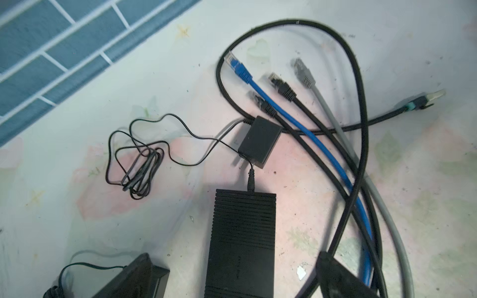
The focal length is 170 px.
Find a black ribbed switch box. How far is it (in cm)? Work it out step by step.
Position in the image: (241, 265)
Edges: (210, 243), (274, 246)
Apparent size = √((274 - 210)² + (246 - 243)²) = 64 px
Real size ≈ 6.6 cm
Depth = focal length · real size / apparent size = 170 · 6.6 / 64 = 17.5 cm
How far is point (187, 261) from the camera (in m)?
0.199
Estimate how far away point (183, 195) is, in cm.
21.9
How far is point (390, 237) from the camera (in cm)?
18.2
